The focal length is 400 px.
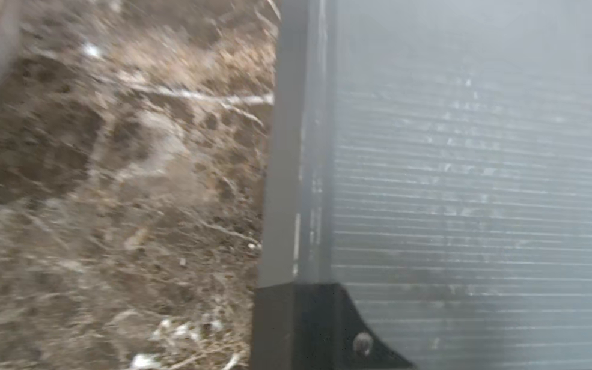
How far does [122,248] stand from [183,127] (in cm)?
6.8

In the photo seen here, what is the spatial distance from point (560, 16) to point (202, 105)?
195mm

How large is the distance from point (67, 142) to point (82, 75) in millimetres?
38

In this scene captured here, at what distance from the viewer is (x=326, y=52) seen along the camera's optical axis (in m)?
0.148

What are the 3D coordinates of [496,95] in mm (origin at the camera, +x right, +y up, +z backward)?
(76, 33, -143)

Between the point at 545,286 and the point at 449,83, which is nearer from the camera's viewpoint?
the point at 545,286

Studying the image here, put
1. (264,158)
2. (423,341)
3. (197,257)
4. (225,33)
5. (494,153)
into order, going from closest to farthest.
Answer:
1. (423,341)
2. (494,153)
3. (197,257)
4. (264,158)
5. (225,33)

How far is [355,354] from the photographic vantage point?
0.360 feet

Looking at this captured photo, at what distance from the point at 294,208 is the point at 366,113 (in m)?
0.040

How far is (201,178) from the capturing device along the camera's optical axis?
240 mm

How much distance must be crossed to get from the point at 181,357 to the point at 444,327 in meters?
0.140

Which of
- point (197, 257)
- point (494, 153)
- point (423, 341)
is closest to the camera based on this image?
point (423, 341)

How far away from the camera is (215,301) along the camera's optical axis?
21.7cm

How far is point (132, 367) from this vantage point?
0.679 ft

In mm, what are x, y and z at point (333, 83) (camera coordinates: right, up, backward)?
(14, 33, -143)

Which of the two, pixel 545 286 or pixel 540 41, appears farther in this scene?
pixel 540 41

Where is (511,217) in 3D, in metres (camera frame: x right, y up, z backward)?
(0.073, -0.010, -0.125)

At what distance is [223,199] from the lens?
0.236 meters

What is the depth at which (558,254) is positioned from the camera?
0.120 meters

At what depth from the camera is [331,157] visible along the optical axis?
0.435 ft

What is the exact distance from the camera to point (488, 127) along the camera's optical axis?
0.137m

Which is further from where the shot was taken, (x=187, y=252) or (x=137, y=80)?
(x=137, y=80)

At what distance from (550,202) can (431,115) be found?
5.2cm
